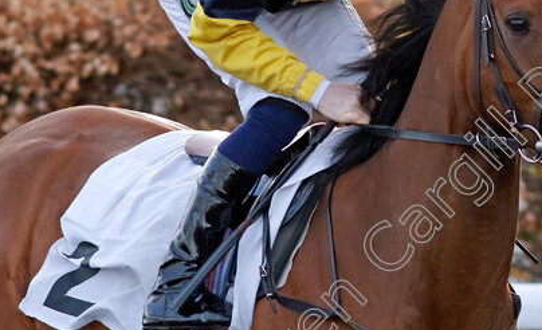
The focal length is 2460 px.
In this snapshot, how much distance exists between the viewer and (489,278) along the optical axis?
18.4 ft

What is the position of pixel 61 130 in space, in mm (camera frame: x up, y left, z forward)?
(104, 635, 7486)

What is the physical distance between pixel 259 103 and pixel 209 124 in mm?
3638

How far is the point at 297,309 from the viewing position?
5.73 metres

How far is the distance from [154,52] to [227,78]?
10.8ft

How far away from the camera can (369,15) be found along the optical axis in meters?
9.45

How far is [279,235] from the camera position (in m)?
5.96

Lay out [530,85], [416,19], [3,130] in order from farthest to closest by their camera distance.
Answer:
[3,130] → [416,19] → [530,85]

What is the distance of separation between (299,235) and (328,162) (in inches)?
8.9

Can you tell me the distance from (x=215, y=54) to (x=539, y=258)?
12.1ft

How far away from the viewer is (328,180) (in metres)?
6.02

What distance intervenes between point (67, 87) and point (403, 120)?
4088 millimetres

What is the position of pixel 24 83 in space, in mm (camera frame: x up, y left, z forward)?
(323, 978, 9825)

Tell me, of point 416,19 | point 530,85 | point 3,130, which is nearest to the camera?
point 530,85

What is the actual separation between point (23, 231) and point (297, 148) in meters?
1.17

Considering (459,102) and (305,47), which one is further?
(305,47)

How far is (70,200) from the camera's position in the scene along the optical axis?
713 centimetres

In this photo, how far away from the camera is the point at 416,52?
5962 millimetres

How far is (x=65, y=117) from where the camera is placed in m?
7.62

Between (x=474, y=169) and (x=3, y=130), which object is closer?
(x=474, y=169)

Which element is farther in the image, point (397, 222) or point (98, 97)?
point (98, 97)

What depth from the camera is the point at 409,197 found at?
565 cm

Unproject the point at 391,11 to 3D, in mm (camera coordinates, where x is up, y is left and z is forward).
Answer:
(382, -298, 6107)
